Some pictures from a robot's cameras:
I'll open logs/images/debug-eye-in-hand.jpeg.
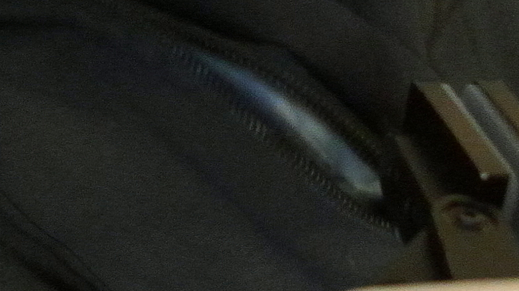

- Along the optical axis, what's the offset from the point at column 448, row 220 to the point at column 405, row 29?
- 3.3 inches
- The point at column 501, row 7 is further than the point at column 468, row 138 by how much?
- 4.2 inches
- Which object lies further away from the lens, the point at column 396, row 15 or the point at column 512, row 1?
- the point at column 512, row 1
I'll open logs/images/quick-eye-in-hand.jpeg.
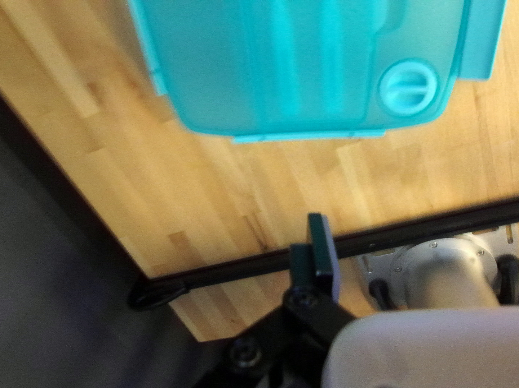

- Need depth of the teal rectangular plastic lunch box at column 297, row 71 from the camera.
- 11.1 inches
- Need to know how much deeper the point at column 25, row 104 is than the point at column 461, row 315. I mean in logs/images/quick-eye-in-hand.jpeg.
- 14.5 inches
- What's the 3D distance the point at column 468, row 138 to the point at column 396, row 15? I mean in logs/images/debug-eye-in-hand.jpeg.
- 3.1 inches
